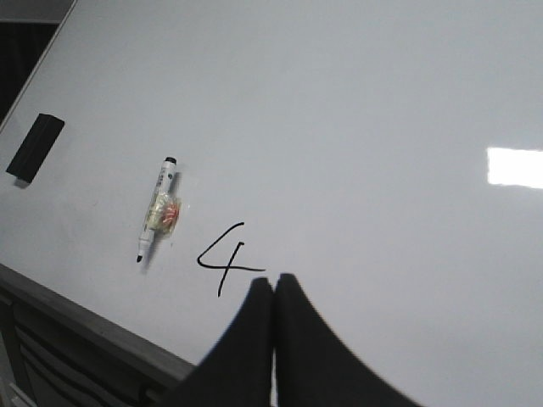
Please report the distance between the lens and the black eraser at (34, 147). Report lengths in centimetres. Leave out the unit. 71
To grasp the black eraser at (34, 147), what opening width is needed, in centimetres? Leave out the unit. 5
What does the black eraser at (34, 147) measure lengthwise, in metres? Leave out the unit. 0.14
